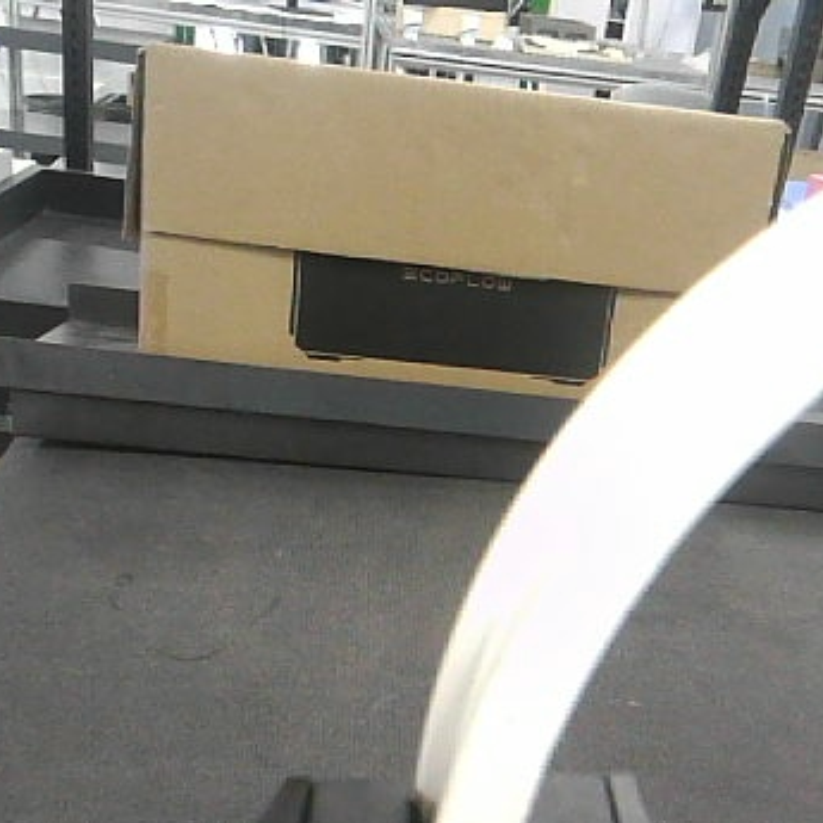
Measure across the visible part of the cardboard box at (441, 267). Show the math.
Real size ≈ 22.0 cm
Edges: (427, 383), (464, 85)
Size in the image = sqrt((464 - 427)^2 + (383 - 85)^2) = 300 px
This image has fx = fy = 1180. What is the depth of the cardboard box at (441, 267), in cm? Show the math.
Distance = focal length * real size / size in the image = 1180 * 22.0 / 300 = 86.5 cm
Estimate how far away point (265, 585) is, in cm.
75.5
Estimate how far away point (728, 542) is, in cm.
88.8
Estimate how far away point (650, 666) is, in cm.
72.2
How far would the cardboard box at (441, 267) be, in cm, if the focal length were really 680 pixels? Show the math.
Distance = focal length * real size / size in the image = 680 * 22.0 / 300 = 49.9 cm
